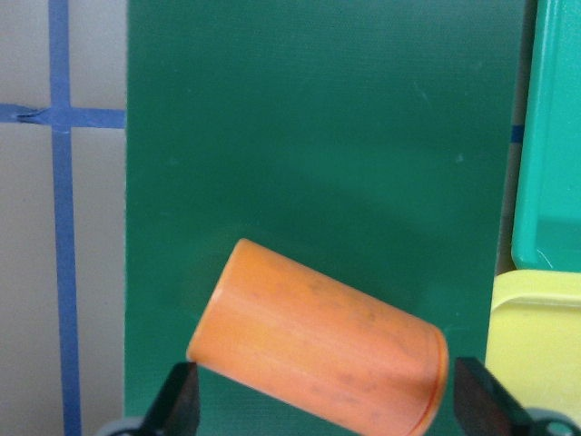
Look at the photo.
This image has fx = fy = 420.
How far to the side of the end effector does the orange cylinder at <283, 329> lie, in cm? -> Left by 1.4cm
